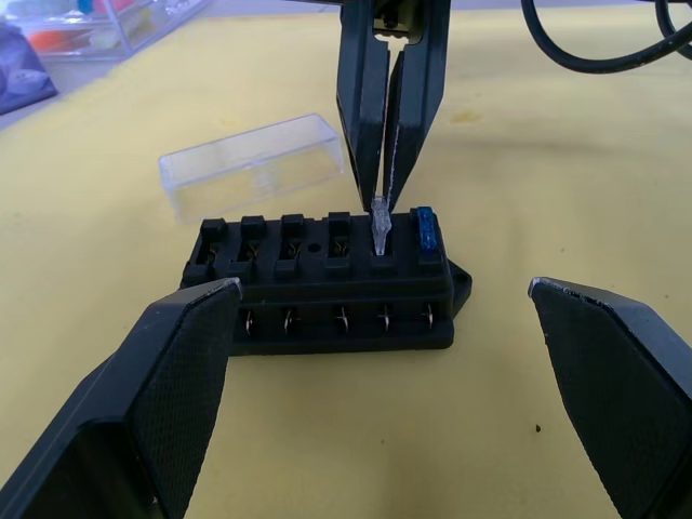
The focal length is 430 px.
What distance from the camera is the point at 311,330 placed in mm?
145

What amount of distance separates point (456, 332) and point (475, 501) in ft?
0.181

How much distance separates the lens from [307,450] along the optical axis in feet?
0.400

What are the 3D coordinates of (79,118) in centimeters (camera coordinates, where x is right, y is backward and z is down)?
(-20.8, -32.7, -10.7)

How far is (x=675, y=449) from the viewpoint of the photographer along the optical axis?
6.0 cm

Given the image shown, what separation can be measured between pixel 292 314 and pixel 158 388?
0.080m

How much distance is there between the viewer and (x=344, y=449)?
4.77 inches

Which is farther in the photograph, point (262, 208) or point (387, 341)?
point (262, 208)

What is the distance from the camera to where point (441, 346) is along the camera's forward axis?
0.142 metres

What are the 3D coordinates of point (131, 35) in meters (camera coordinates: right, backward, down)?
(-0.240, -0.468, -0.245)

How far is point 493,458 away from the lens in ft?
0.373

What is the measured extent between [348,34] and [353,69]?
0.039ft

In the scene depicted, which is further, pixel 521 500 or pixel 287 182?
pixel 287 182

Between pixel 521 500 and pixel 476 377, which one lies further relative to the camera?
pixel 476 377

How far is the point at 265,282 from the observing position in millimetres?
138

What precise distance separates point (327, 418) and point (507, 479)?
0.052 metres

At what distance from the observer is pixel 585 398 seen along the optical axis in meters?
0.080

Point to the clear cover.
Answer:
(253,169)
